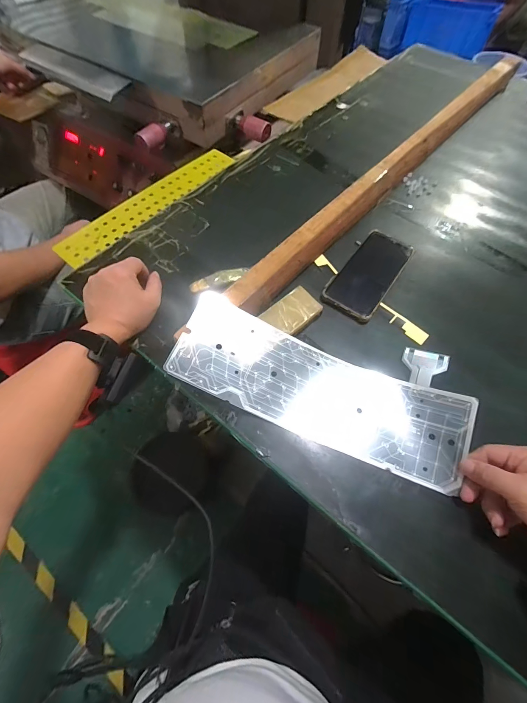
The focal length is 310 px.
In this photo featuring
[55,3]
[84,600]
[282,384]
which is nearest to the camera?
[282,384]

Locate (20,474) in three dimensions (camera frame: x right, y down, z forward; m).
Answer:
(-0.196, 0.099, 0.249)

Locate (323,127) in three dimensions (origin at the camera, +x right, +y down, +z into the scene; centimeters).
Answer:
(12.8, -47.2, 65.5)

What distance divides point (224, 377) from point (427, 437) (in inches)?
9.71

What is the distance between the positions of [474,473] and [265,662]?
326 mm

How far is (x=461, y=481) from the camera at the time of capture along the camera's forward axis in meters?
0.33

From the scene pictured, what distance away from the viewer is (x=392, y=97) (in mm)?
713

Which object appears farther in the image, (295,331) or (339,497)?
(295,331)

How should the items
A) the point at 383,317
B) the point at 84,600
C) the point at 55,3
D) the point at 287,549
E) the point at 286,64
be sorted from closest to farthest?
the point at 383,317 → the point at 287,549 → the point at 286,64 → the point at 84,600 → the point at 55,3

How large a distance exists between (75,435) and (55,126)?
0.97m

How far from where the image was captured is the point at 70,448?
1075 mm

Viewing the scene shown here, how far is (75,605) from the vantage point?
2.870ft

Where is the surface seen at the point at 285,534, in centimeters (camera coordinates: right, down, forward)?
(4.6, 37.9, 64.3)

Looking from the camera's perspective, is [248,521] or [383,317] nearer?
[383,317]

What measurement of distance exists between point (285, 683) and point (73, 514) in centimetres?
92.5

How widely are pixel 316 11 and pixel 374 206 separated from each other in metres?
0.80

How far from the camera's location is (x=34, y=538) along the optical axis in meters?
0.95

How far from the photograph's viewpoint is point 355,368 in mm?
402

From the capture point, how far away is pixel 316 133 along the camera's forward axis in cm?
64.1

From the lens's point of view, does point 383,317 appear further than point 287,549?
No

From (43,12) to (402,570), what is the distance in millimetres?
2117

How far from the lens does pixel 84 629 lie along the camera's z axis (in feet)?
2.76

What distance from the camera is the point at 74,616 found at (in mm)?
859
